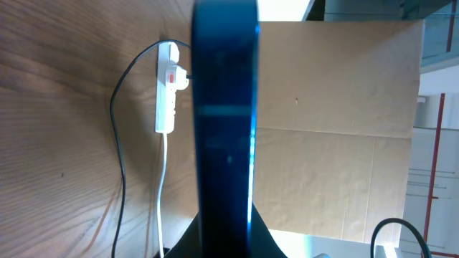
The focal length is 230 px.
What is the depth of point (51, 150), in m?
0.266
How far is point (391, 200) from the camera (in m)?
0.842
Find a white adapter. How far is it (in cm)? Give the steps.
Position in the image: (173, 81)
Edge pixels: (170, 131), (173, 43)
Size in the image = √((173 - 170)² + (131 - 43)²) = 88 px
Physical size ≈ 20.3 cm
Depth = focal length × physical size / size in the image = 230 × 20.3 / 88 = 53.1 cm
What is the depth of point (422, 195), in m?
2.562
